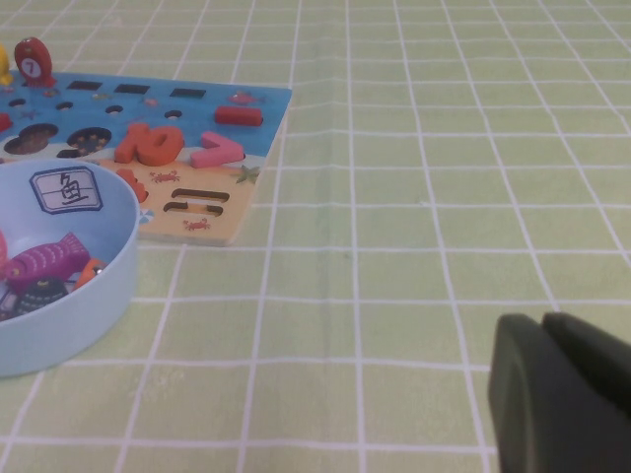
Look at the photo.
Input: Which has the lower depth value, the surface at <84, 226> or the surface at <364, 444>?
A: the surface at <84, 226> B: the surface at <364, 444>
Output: B
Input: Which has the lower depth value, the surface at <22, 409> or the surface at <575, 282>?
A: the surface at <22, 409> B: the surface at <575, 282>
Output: A
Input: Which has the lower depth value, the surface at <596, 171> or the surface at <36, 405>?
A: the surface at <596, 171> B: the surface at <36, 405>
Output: B
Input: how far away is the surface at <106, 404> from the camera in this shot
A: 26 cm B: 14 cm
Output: A
